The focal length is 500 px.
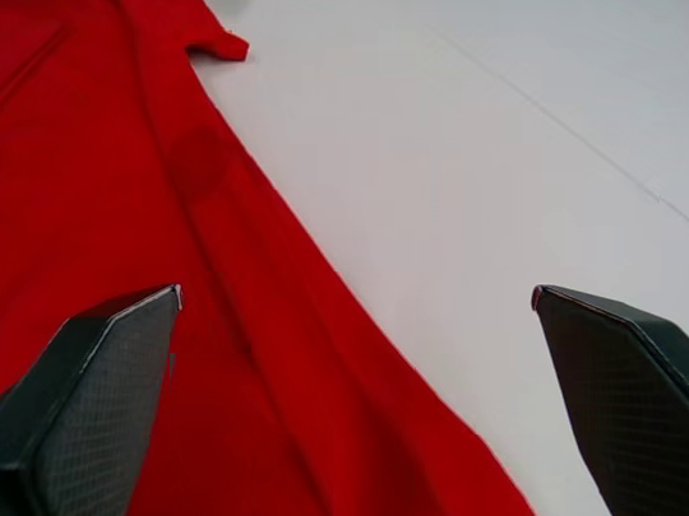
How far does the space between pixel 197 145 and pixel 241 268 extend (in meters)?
0.079

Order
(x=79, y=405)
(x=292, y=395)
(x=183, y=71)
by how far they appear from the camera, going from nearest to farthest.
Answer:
(x=79, y=405) → (x=292, y=395) → (x=183, y=71)

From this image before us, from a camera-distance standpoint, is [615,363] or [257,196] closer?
[615,363]

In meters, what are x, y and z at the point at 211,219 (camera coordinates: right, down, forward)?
(-0.059, -0.017, 0.220)

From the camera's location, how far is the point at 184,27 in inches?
11.96

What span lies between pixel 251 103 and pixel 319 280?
0.136 m

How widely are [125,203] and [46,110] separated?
0.084 metres

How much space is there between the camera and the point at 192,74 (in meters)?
0.279

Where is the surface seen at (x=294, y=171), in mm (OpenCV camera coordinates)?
(-26, -44, 252)

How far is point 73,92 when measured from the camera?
266mm

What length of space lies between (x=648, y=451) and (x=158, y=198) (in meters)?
0.213

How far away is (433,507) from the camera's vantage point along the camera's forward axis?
14.9cm

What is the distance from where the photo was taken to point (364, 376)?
17.8cm

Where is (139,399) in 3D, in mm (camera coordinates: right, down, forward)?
(-33, 23, 79)

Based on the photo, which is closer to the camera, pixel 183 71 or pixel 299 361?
pixel 299 361

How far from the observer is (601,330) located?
79 millimetres

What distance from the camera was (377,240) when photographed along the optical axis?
22.6cm

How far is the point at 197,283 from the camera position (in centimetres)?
20.4

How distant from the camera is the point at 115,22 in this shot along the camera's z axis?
306 millimetres

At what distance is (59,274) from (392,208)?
0.148m

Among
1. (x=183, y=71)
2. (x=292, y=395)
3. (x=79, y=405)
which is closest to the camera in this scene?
(x=79, y=405)

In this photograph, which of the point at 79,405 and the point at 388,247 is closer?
the point at 79,405

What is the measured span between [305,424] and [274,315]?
4.5 cm
